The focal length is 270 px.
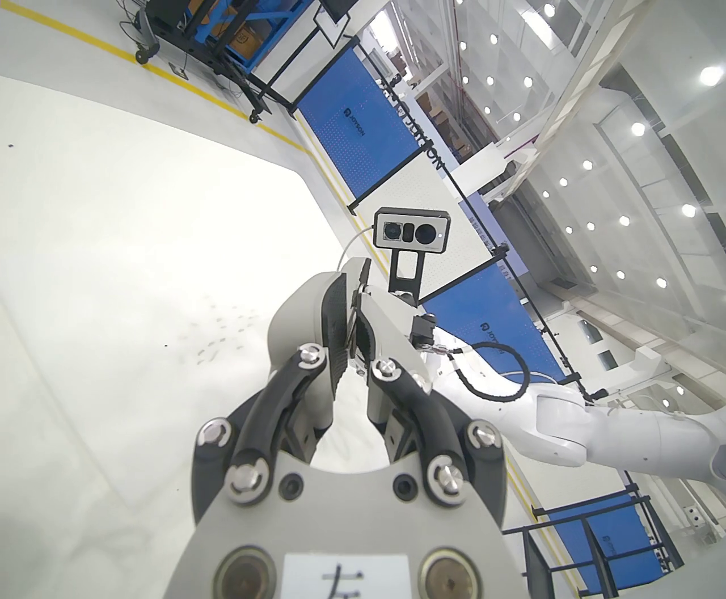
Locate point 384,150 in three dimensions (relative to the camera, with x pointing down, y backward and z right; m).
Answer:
(-1.572, -2.819, 0.333)

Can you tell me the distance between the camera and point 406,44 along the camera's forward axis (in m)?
5.11

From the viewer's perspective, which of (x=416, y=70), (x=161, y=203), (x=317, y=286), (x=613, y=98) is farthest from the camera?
(x=416, y=70)

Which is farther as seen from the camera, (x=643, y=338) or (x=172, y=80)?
(x=643, y=338)

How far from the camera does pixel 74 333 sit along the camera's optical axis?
0.639 ft

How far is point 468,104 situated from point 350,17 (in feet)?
15.14

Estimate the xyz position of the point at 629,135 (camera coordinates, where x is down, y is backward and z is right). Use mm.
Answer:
(-2547, -3804, 4303)

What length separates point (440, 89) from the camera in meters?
5.83

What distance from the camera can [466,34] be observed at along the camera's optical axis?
16.017 ft

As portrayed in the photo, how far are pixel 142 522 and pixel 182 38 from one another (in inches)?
108.59

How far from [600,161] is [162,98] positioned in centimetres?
640.1

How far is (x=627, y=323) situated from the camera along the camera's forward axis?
195.25 inches

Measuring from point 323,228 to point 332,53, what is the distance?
10.124 feet

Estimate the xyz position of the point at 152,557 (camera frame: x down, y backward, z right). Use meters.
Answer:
(0.183, -0.173, -0.142)

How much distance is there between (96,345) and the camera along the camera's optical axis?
20.3 cm

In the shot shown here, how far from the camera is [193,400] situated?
0.25 meters

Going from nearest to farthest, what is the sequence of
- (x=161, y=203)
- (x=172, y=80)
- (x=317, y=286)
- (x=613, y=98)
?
1. (x=317, y=286)
2. (x=161, y=203)
3. (x=172, y=80)
4. (x=613, y=98)

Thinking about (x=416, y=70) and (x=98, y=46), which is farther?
(x=416, y=70)

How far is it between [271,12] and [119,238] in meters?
3.14

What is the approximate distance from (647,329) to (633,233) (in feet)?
6.14

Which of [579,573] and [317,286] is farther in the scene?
[579,573]

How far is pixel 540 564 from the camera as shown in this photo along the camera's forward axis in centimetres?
148.1

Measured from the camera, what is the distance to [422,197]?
2.76 metres
